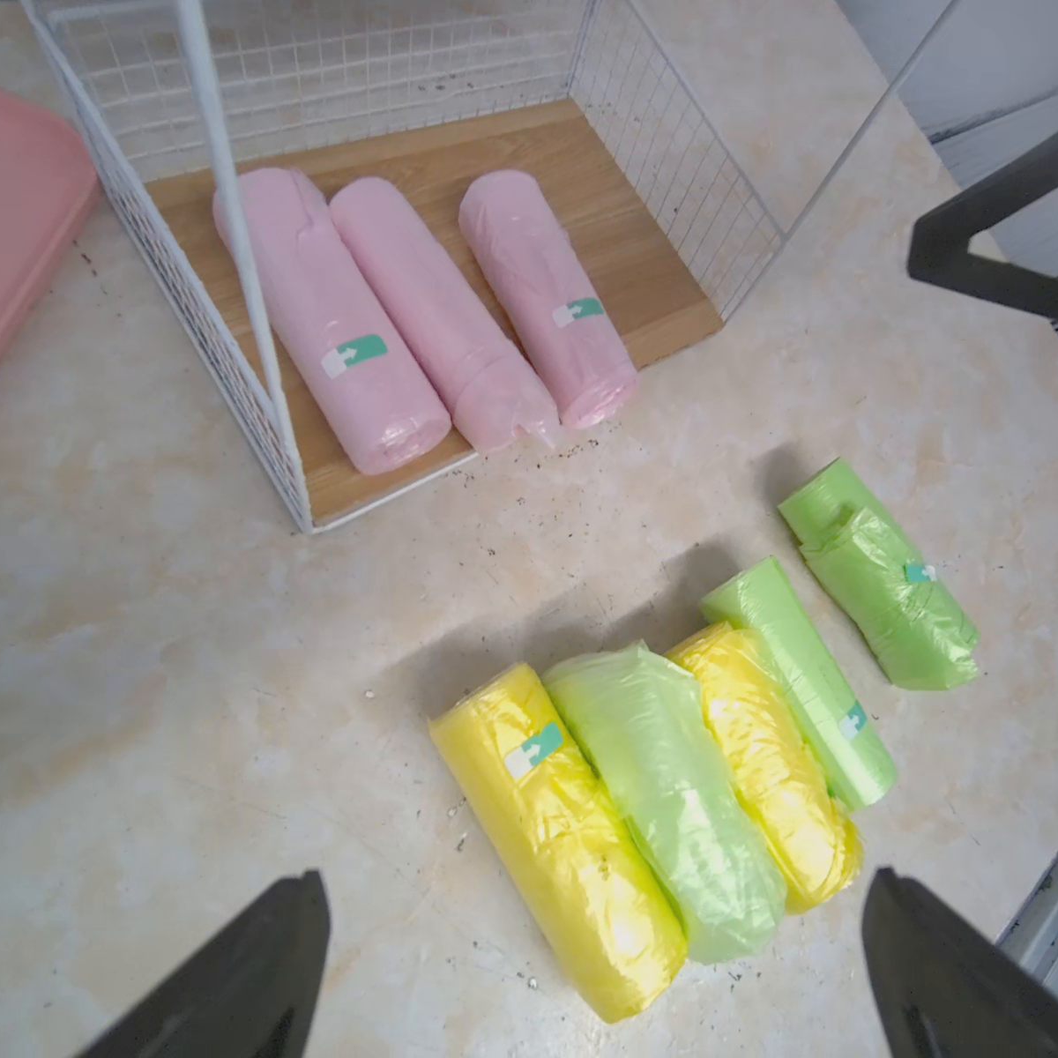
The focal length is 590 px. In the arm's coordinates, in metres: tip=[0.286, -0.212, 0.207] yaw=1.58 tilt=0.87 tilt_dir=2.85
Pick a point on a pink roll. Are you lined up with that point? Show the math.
Pink roll: at (378, 402)
Spot straight below the gripper: (436, 832)
Offset right in the image ≈ -0.044 m
Offset up in the image ≈ 0.163 m
Image right, in the arm's axes = (cos(yaw), sin(yaw)) = (cos(1.58), sin(1.58)) = (-0.009, 1.000)
Image up, in the arm's axes = (-sin(yaw), cos(yaw)) = (-1.000, -0.009)
Move = offset right · image right + offset up · image up = -0.044 · (-0.009, 1.000) + 0.163 · (-1.000, -0.009) = (-0.163, -0.045) m
New position = tip + move = (0.286, -0.212) + (-0.163, -0.045) = (0.123, -0.257) m
Distance to move = √((-0.163)² + (-0.045)²) = 0.169 m
Lined up (within 0.02 m)? 0.169 ≥ 0.02, so no
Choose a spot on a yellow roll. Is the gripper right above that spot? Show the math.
Yellow roll: at (537, 795)
Spot straight below the gripper: (436, 832)
Offset right in the image ≈ 0.033 m
Offset up in the image ≈ 0.015 m
Image right, in the arm's axes = (cos(yaw), sin(yaw)) = (cos(1.58), sin(1.58)) = (-0.009, 1.000)
Image up, in the arm's axes = (-sin(yaw), cos(yaw)) = (-1.000, -0.009)
Move = offset right · image right + offset up · image up = 0.033 · (-0.009, 1.000) + 0.015 · (-1.000, -0.009) = (-0.015, 0.033) m
New position = tip + move = (0.286, -0.212) + (-0.015, 0.033) = (0.271, -0.179) m
Distance to move = √((-0.015)² + 0.033²) = 0.036 m
Lined up (within 0.02 m)? 0.036 ≥ 0.02, so no
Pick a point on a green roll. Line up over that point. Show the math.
Green roll: at (755, 600)
Spot straight below the gripper: (436, 832)
Offset right in the image ≈ 0.151 m
Offset up in the image ≈ 0.104 m
Image right, in the arm's axes = (cos(yaw), sin(yaw)) = (cos(1.58), sin(1.58)) = (-0.009, 1.000)
Image up, in the arm's axes = (-sin(yaw), cos(yaw)) = (-1.000, -0.009)
Move = offset right · image right + offset up · image up = 0.151 · (-0.009, 1.000) + 0.104 · (-1.000, -0.009) = (-0.105, 0.150) m
New position = tip + move = (0.286, -0.212) + (-0.105, 0.150) = (0.181, -0.062) m
Distance to move = √((-0.105)² + 0.150²) = 0.183 m
Lined up already (within 0.02 m)? 0.183 ≥ 0.02, so no
